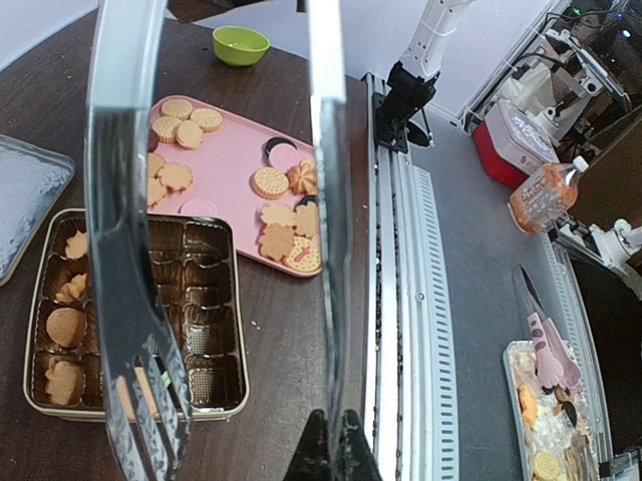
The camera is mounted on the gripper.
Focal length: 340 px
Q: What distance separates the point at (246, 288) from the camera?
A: 34.9cm.
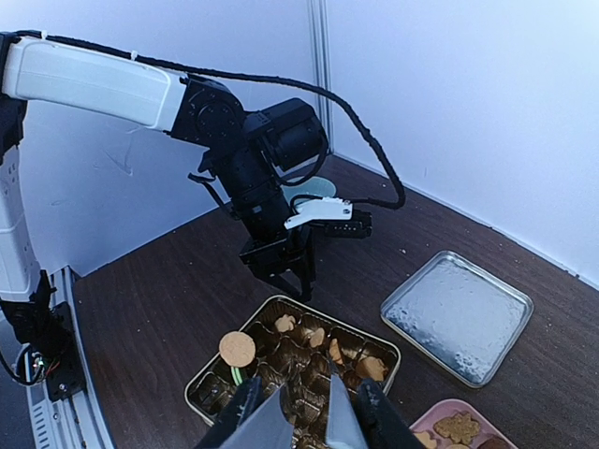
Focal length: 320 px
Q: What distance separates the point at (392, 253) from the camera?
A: 52.5cm.
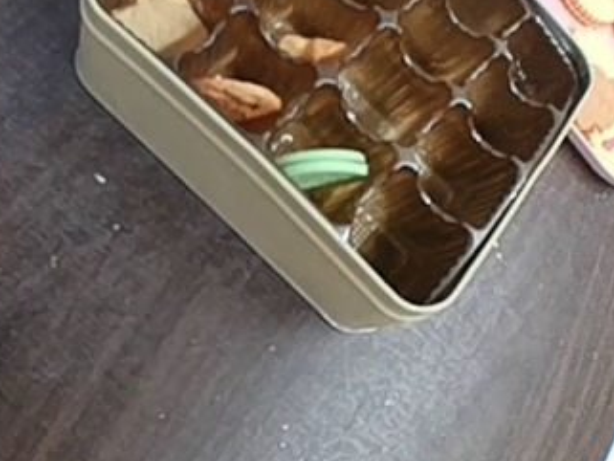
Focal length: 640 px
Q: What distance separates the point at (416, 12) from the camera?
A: 28.0cm.
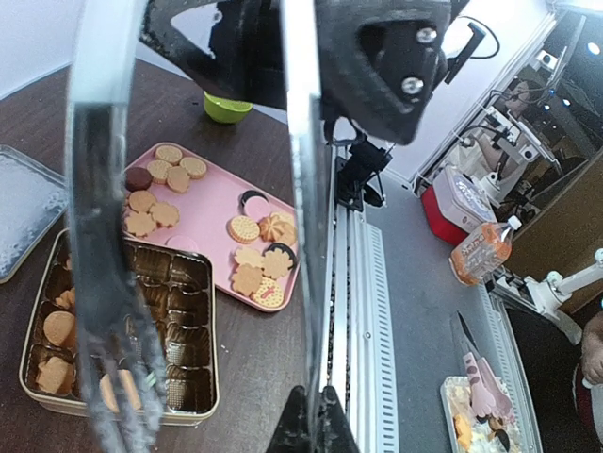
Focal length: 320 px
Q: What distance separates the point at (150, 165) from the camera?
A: 45.2cm.
